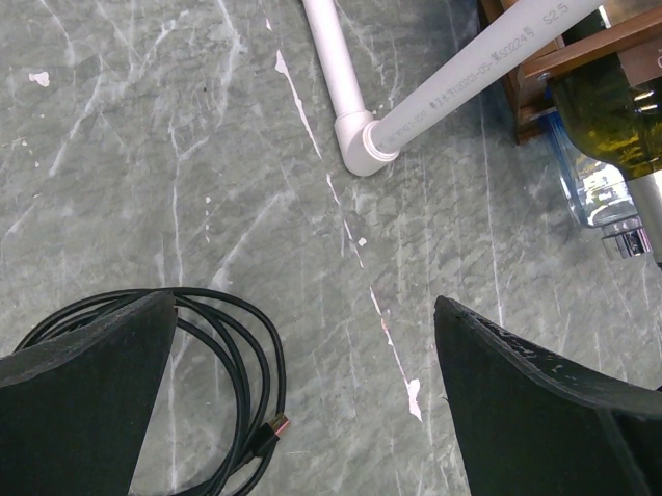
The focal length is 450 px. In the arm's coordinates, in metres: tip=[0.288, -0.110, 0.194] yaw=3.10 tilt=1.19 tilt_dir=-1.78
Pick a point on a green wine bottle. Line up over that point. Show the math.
Green wine bottle: at (625, 98)
Where the gripper would land: (217, 340)
Gap right in the image ≈ 0.211 m
Gap up in the image ≈ 0.143 m
Image right, in the arm's axes = (cos(yaw), sin(yaw)) = (cos(3.10), sin(3.10)) = (-0.999, 0.042)
Image up, in the arm's axes = (-sin(yaw), cos(yaw)) = (-0.042, -0.999)
Move = gap right × image right + gap up × image up = 0.211 × (-0.999, 0.042) + 0.143 × (-0.042, -0.999) = (-0.217, -0.134) m
New position = tip + move = (0.288, -0.110) + (-0.217, -0.134) = (0.071, -0.244) m
Length of the move = √((-0.217)² + (-0.134)²) = 0.255 m
Already lined up (within 0.02 m)? 0.255 ≥ 0.02, so no
